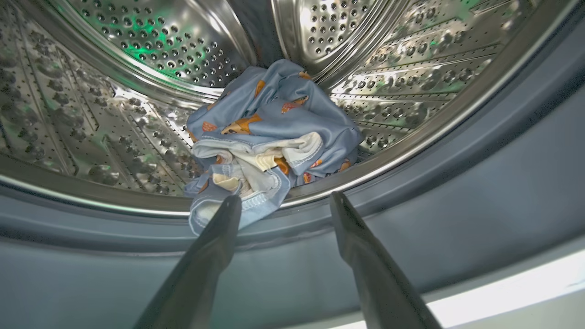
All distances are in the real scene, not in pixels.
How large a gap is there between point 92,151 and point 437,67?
0.42 metres

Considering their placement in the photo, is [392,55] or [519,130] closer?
[519,130]

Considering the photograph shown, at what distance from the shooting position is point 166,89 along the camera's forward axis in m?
0.38

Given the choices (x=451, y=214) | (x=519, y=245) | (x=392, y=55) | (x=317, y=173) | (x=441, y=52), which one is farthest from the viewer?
(x=392, y=55)

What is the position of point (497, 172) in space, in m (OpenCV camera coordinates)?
(0.109, 0.008, 0.113)

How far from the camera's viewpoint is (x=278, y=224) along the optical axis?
17.5cm

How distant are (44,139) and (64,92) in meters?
0.07

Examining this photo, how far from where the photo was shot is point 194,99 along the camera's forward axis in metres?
0.40

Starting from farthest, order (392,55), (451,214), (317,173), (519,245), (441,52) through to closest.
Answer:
1. (392,55)
2. (441,52)
3. (317,173)
4. (451,214)
5. (519,245)

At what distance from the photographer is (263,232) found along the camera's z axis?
0.562 ft

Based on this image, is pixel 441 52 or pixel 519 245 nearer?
pixel 519 245

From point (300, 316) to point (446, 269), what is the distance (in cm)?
8.3

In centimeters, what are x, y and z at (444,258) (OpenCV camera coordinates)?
(8.1, 5.4, 11.4)

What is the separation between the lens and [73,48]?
289 mm

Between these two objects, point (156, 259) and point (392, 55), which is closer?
point (156, 259)

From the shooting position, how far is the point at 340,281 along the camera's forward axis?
13.2 cm

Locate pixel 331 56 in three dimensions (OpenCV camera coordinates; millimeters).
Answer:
(74, -178, 396)

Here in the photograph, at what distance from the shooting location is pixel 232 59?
0.38 m

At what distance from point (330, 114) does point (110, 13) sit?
33.9 cm

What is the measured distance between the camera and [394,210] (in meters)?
0.15

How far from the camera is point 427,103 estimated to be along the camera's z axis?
10.49 inches

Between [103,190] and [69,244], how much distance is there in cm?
4.0

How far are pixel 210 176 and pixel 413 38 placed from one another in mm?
317
